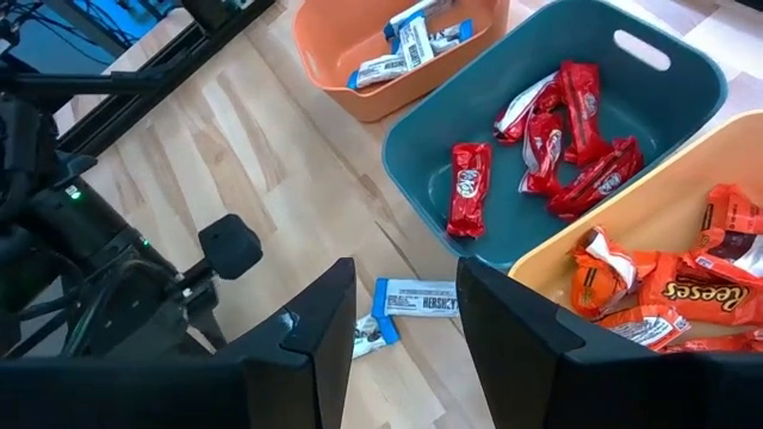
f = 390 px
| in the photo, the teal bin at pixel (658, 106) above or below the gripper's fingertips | above |
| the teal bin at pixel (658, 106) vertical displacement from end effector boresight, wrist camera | up: 30 mm |
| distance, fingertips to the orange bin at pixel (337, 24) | 405 mm |
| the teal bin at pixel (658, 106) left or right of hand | right |
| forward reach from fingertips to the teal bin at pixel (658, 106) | 201 mm |
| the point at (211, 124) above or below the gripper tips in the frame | above |
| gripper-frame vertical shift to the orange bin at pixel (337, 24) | up: 102 mm |
